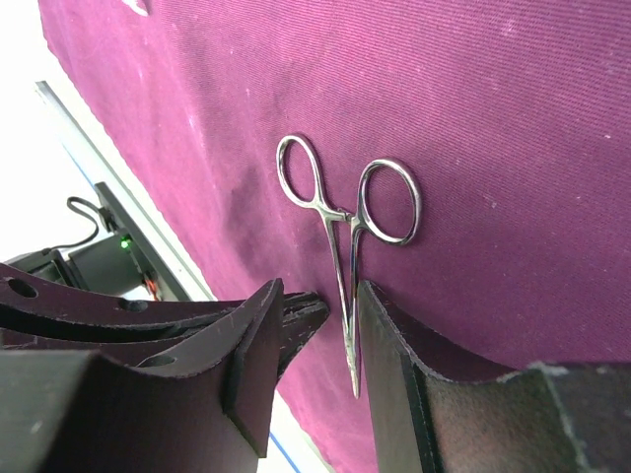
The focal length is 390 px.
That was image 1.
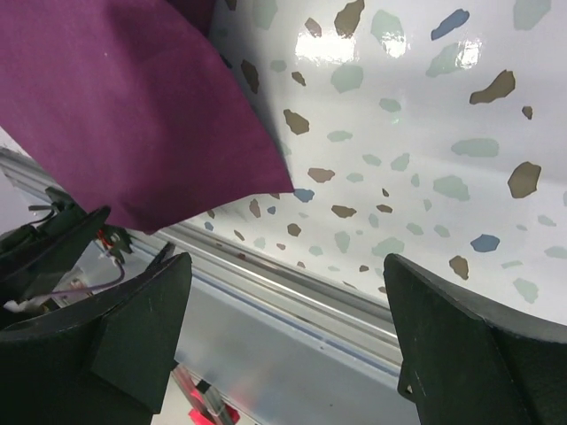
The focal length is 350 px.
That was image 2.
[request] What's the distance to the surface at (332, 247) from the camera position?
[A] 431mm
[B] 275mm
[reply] [B] 275mm
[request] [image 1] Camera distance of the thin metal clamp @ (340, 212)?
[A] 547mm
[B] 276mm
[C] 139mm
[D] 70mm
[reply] [C] 139mm
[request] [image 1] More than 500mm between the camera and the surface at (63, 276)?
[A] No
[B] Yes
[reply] [A] No
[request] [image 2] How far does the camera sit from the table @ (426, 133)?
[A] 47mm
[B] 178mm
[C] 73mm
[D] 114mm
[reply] [B] 178mm
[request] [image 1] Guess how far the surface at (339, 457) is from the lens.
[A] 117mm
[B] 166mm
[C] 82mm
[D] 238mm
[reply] [D] 238mm
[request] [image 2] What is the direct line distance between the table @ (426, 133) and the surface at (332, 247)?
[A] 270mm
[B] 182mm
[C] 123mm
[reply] [C] 123mm
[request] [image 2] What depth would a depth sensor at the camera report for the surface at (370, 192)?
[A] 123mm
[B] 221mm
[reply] [B] 221mm
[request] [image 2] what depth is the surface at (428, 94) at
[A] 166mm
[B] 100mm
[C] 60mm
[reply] [A] 166mm
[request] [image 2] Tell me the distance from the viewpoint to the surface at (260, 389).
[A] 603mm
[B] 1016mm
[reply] [A] 603mm
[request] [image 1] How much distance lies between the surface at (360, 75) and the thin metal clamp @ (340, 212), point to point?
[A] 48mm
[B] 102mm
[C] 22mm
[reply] [A] 48mm
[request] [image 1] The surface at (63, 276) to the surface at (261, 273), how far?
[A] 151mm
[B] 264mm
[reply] [B] 264mm
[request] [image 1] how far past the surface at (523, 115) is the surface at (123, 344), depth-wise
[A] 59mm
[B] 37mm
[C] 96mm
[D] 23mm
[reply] [B] 37mm
